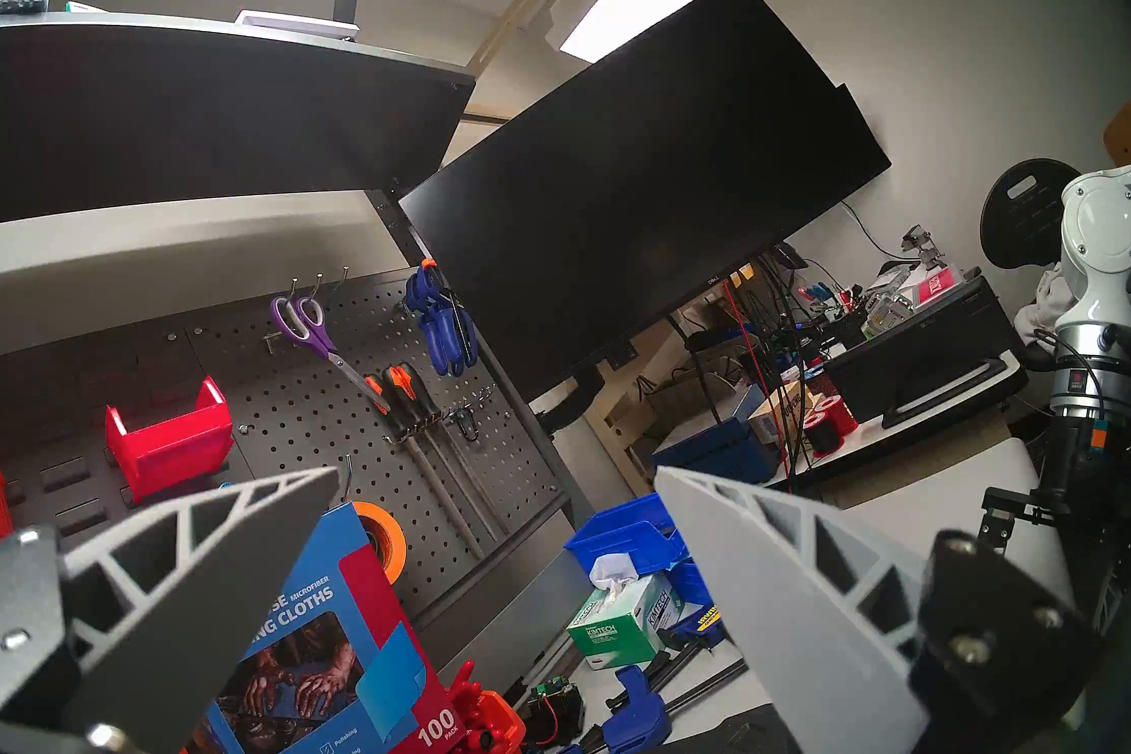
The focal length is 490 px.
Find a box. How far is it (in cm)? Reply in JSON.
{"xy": [616, 632], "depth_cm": 64.2}
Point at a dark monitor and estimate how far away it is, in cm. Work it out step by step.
Location: (693, 148)
Opposite edges: (463, 300), (817, 66)
Size in pixels = sqrt((817 - 463)^2 + (300 - 66)^2) = 424 px
True size: about 60.0 cm
Distance = focal length * true size / size in pixels = 490 * 60.0 / 424 = 69.3 cm
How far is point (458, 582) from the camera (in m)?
0.679
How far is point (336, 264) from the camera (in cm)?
99.7
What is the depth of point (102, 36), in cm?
41.6
